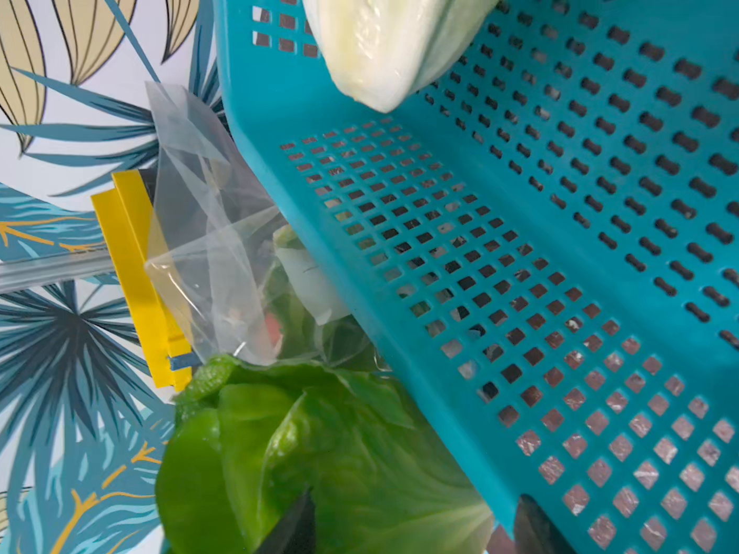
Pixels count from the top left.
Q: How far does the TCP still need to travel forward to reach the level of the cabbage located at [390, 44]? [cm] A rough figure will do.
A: 12 centimeters
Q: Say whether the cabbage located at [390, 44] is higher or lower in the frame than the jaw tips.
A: higher
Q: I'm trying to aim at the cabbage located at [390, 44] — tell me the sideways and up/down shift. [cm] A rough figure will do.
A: left: 1 centimeter / up: 12 centimeters
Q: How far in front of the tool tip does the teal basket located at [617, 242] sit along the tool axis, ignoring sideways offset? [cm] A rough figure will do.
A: 10 centimeters
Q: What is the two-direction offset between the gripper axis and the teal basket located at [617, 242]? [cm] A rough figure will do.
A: right: 9 centimeters and up: 4 centimeters
